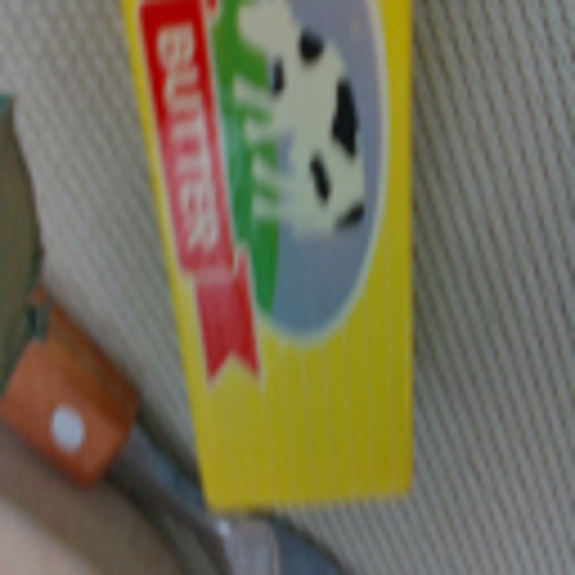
* **closer to viewer the orange-handled utensil near [69, 415] vs the point at [339, 145]:** the point at [339, 145]
* **the point at [195, 258] depth estimate:** 7 centimeters
* **camera range to the point at [402, 280]:** 7 centimeters
* **the black-and-white cow near [312, 128] distance from viewpoint:** 6 centimeters
